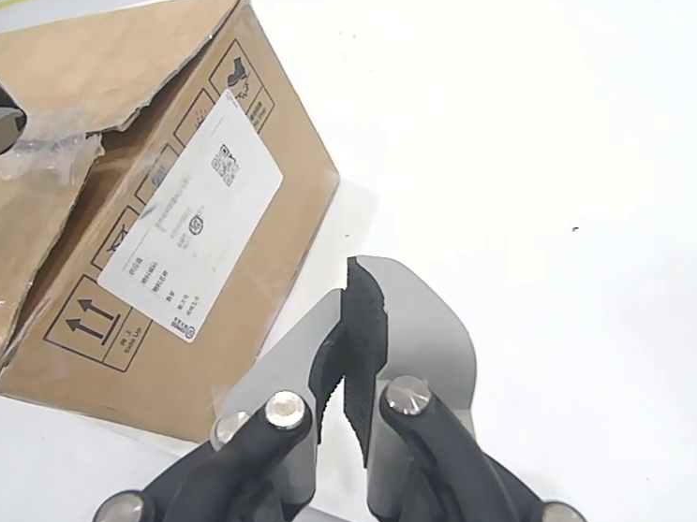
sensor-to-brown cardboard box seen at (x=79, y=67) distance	27.1 centimetres.
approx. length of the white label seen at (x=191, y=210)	12.5 centimetres.
